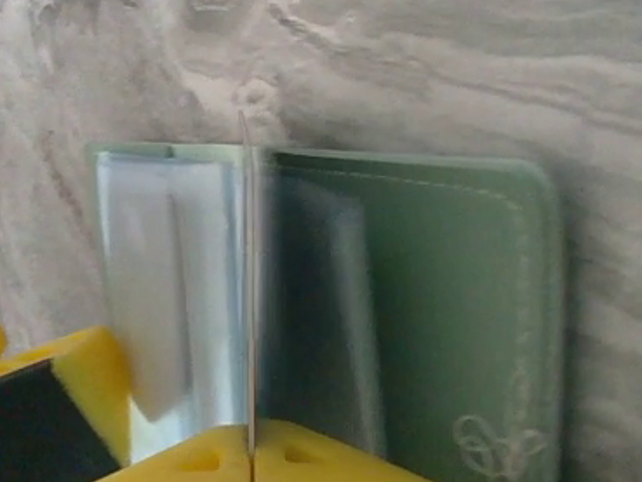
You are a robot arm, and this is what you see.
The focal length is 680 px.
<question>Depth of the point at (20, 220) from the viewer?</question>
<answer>About 34.2 centimeters.</answer>
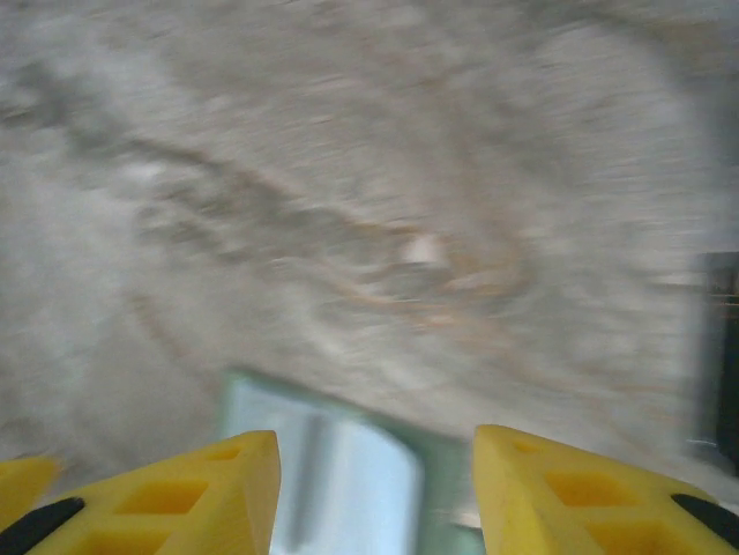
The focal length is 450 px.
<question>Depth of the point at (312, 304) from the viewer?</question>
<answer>About 27.0 centimeters.</answer>
